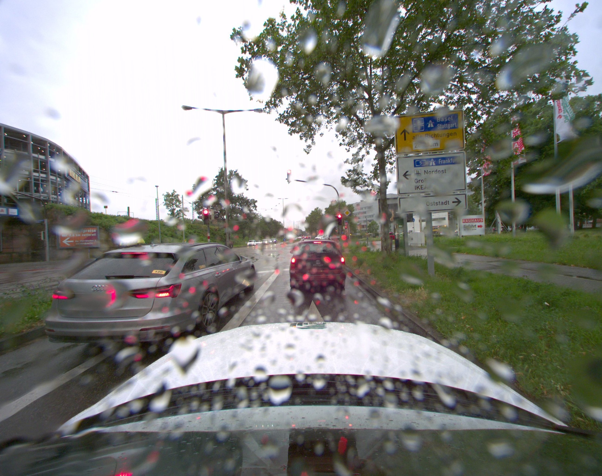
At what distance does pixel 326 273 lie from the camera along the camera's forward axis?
6142mm

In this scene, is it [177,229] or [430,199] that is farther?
[177,229]

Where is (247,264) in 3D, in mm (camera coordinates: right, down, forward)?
(-1577, 760, 6150)

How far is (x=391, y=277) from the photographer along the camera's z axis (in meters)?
6.79

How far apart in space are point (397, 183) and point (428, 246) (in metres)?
14.8

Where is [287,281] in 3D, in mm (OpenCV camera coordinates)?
(-481, 1221, 6192)

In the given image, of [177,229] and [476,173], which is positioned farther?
[177,229]

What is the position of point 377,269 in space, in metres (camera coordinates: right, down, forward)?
(2.69, 1.23, 8.41)

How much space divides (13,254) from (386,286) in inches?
1630

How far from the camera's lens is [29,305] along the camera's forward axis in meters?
4.34

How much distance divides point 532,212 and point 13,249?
7022 centimetres

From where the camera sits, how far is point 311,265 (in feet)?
20.5

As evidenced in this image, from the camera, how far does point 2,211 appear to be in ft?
80.4

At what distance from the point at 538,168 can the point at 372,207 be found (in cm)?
3890

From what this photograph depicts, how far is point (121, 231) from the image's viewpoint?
32.2 meters

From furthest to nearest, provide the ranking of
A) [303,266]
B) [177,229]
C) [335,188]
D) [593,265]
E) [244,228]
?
[244,228]
[177,229]
[335,188]
[593,265]
[303,266]

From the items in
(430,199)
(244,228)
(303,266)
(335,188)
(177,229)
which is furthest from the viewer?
(244,228)

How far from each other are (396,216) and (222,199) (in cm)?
5728

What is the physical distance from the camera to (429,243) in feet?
72.6

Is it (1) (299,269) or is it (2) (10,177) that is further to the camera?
(2) (10,177)

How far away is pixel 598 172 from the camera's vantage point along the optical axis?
82.0 feet

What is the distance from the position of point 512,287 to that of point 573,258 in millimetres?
7881

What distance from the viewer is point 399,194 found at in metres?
6.84
